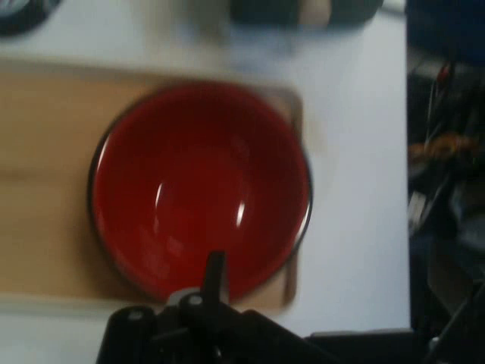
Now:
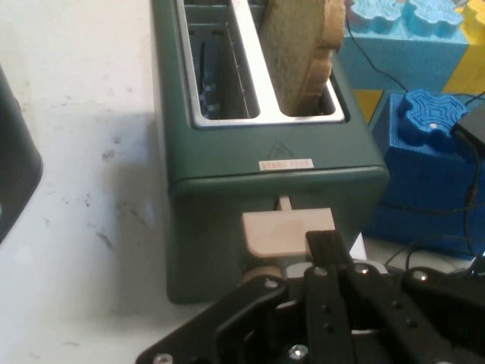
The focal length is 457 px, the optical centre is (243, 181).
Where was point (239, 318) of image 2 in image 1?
moved
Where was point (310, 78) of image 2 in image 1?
out of view
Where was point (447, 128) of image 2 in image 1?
out of view
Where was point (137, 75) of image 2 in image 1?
out of view
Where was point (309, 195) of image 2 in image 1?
out of view
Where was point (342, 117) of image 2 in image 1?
out of view
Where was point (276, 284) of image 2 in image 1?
moved
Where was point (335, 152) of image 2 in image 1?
out of view
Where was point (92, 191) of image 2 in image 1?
out of view
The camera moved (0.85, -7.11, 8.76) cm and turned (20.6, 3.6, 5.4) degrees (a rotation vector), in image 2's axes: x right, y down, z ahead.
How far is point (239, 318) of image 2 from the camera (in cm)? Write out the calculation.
In image 1: it moved, so can't triangulate
Depth by eye ≈ 12.1 cm
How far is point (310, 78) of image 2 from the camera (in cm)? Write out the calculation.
In image 1: out of view, so can't triangulate
Depth by eye ≈ 29.1 cm
